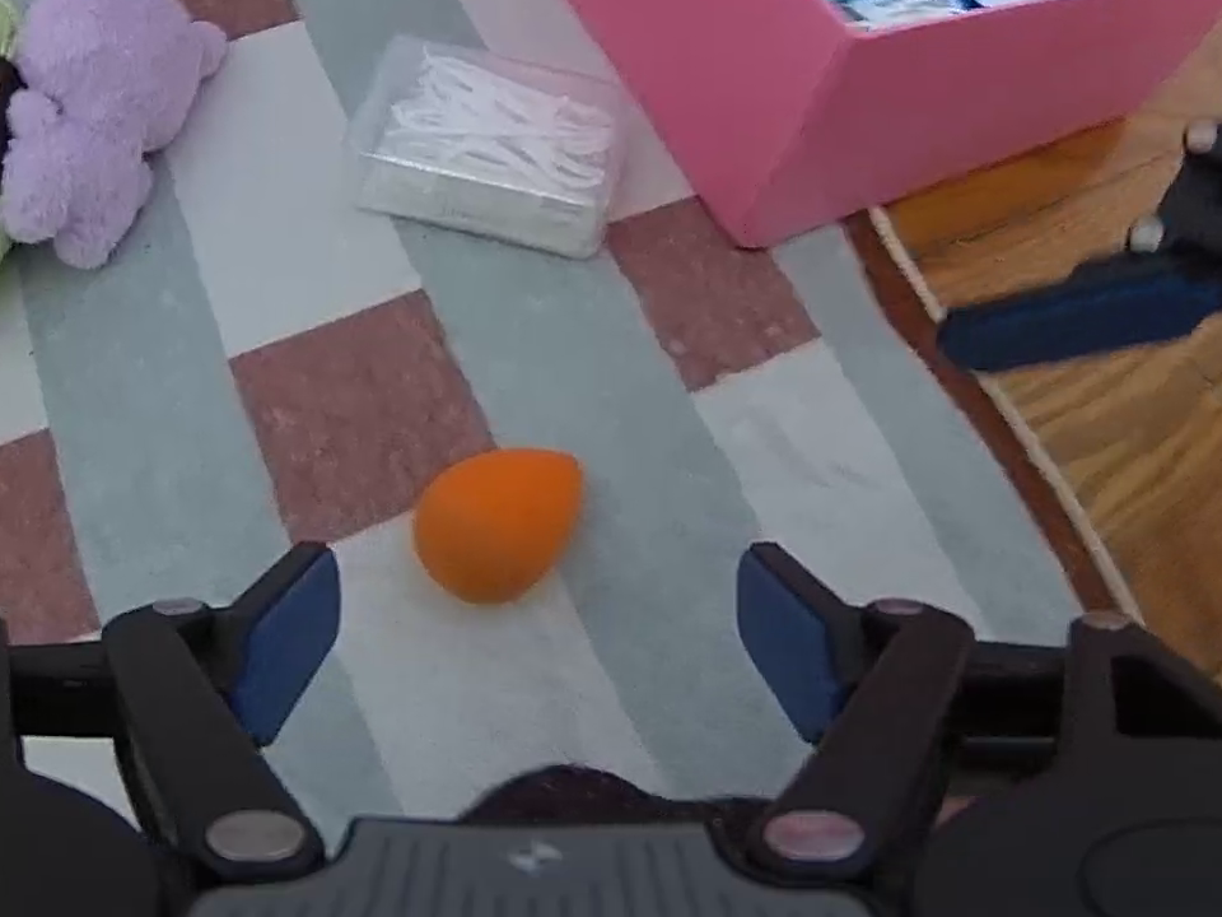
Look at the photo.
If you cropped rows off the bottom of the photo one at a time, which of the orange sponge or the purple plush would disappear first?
The orange sponge.

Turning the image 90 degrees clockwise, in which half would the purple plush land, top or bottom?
Top.

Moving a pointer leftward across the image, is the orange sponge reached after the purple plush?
No.

